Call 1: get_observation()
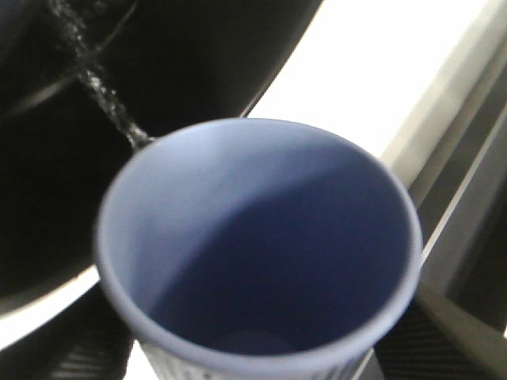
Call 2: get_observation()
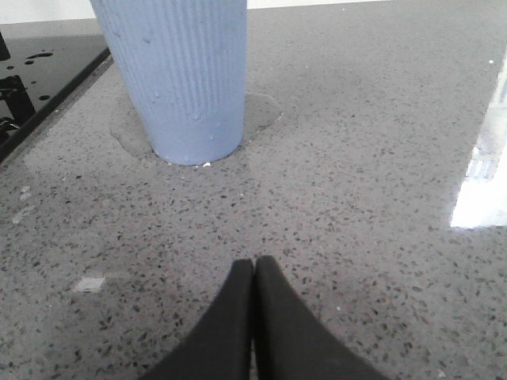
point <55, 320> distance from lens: 14.8 centimeters
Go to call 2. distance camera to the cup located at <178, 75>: 17.9 centimeters
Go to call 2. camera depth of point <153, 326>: 14.3 centimeters
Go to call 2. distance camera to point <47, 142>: 25.8 centimeters
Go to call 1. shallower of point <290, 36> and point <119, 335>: Point <119, 335>
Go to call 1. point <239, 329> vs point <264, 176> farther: Point <239, 329>
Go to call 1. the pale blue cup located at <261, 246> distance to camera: 16.2 centimeters
